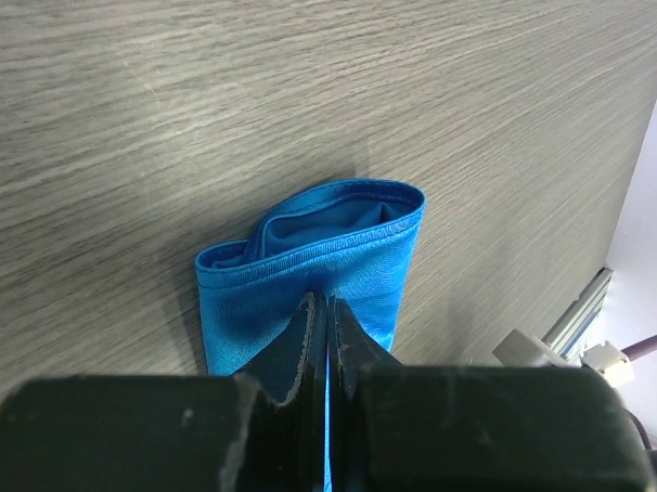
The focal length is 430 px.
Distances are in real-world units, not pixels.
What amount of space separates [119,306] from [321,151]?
0.273 feet

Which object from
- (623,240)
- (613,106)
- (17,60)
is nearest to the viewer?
(17,60)

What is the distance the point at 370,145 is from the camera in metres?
0.170

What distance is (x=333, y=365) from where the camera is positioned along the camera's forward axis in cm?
8.7

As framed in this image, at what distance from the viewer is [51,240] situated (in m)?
0.103

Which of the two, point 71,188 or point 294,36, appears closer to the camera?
point 71,188

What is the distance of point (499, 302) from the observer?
33.8 centimetres

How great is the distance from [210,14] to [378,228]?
7.7cm

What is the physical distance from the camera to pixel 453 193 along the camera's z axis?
228 mm

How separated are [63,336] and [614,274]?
2.365 feet

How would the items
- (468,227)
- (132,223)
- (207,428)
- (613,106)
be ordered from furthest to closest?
(613,106)
(468,227)
(132,223)
(207,428)

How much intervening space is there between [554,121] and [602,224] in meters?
0.266

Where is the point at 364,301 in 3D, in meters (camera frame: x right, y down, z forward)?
(0.013, 0.020, 0.155)

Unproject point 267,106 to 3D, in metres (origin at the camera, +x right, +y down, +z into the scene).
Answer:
(-0.019, -0.043, 0.132)

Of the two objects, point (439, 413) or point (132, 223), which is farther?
point (132, 223)

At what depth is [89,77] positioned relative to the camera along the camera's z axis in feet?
0.321

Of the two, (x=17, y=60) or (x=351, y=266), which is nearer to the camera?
(x=17, y=60)

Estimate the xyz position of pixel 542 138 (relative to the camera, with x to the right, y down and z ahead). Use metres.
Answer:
(0.145, -0.073, 0.286)

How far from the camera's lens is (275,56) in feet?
0.421

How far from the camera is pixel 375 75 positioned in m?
0.159

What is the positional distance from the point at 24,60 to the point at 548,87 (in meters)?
0.275

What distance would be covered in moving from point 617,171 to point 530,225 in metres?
0.216

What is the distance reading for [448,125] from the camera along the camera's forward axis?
203mm
